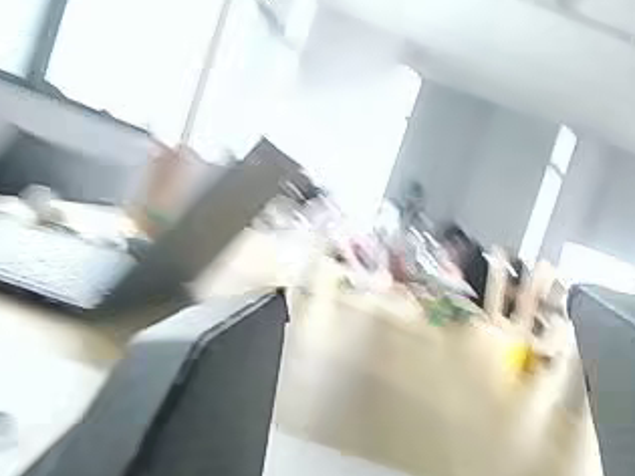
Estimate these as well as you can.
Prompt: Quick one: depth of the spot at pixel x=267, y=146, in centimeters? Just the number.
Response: 74.3

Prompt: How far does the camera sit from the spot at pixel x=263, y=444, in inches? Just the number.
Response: 3.7

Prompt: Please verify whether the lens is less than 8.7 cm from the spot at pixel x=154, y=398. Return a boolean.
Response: True

